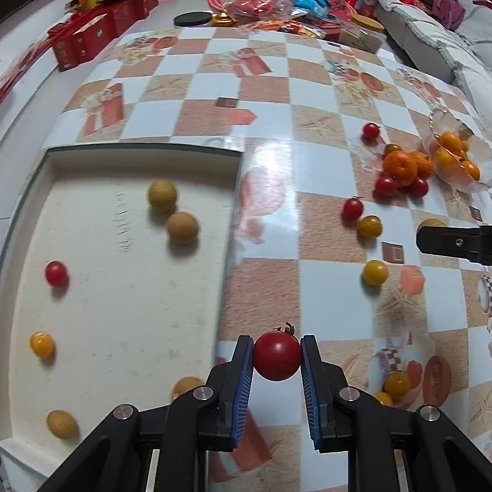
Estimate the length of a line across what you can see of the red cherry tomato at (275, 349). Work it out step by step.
Physical size ≈ 2.2 cm
Opposite edges: (267, 332), (289, 378)
Size in pixels = √((289 - 267)² + (378 - 332)²) = 51 px
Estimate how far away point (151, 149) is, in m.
0.19
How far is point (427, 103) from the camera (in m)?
0.34
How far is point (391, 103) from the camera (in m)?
0.31
